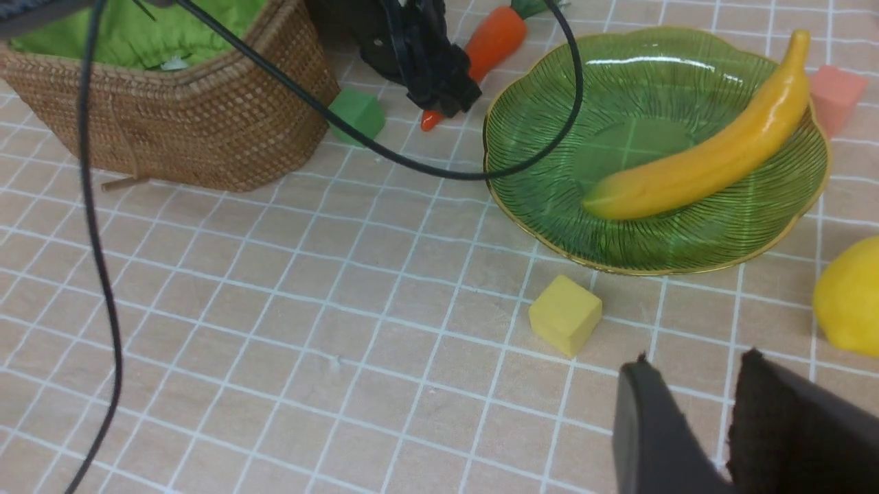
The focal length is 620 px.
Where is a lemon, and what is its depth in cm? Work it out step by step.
Location: (851, 301)
Edge pixels: (845, 250), (845, 350)
Apparent size = 350 − 250 = 100 px
True size ≈ 6.0 cm
Distance from the camera = focal length × true size ÷ apparent size = 620 × 6.0 ÷ 100 = 37.2 cm
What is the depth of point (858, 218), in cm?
44.3
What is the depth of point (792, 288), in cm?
42.4
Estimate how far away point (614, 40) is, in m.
0.537
